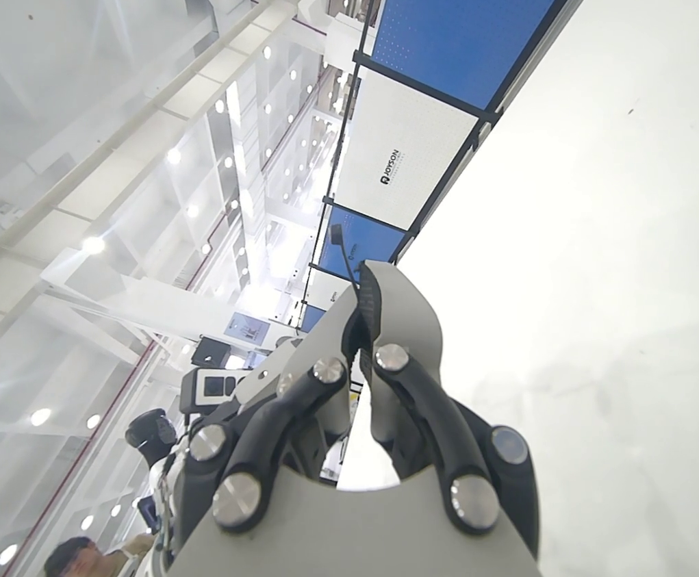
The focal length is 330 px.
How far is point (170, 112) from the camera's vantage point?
683.0 centimetres

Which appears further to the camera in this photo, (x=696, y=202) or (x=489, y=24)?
(x=489, y=24)

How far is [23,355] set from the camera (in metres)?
6.102

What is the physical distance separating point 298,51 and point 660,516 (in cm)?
1122.1

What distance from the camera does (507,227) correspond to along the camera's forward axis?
284 millimetres

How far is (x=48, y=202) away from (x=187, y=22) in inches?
199.21

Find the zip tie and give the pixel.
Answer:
(336, 233)

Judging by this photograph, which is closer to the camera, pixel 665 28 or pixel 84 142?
pixel 665 28

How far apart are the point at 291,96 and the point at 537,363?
34.308 feet

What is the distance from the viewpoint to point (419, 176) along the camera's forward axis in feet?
8.902

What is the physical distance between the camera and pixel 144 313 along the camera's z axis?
5639mm

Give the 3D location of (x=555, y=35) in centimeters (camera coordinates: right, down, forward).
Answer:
(120.2, -146.2, 170.1)

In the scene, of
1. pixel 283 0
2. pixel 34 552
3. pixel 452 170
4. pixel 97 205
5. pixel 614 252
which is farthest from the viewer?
pixel 283 0

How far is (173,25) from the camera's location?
7.007m

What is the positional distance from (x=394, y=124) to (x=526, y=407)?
262.7 centimetres

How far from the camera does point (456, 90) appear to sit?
210.6 centimetres

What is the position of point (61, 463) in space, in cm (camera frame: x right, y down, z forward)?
(-677.7, 413.5, 763.5)

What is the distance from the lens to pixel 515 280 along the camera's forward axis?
242 mm
